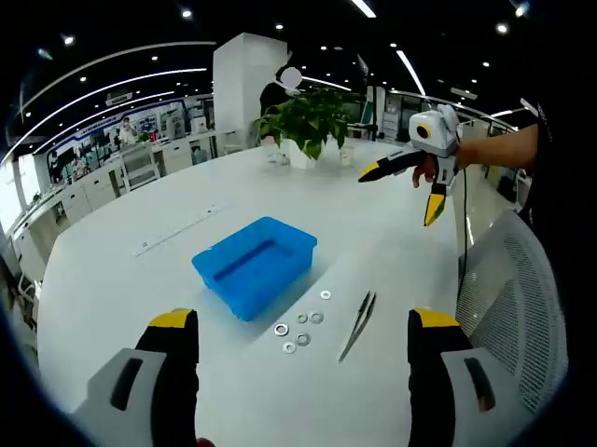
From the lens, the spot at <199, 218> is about 46.0 centimetres away.
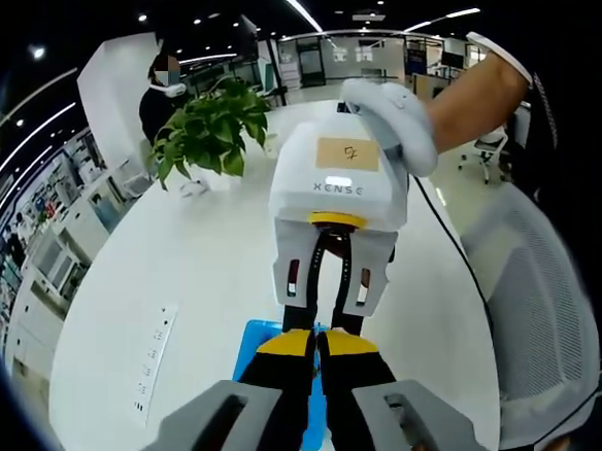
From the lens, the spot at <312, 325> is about 14.8 centimetres away.
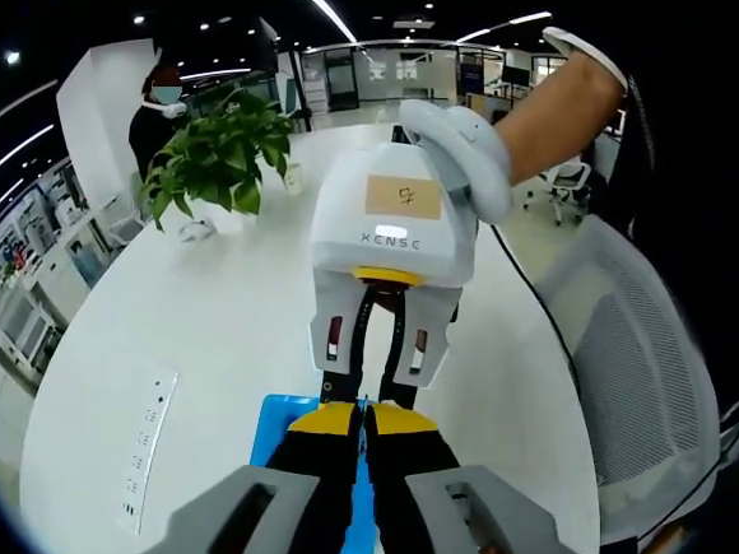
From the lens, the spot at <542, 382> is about 27.5 centimetres away.
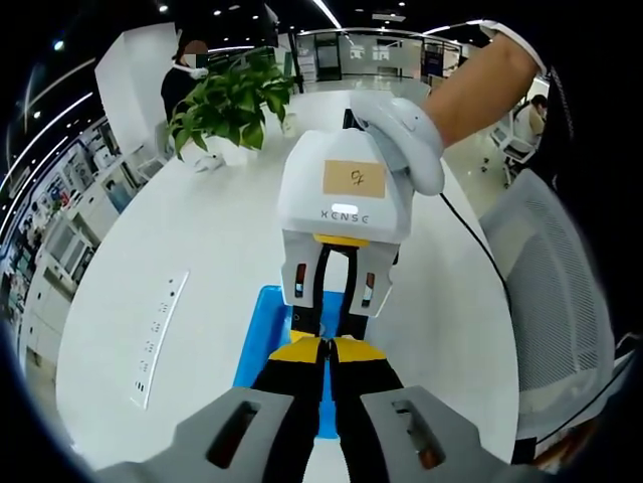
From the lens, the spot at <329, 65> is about 450.7 centimetres away.
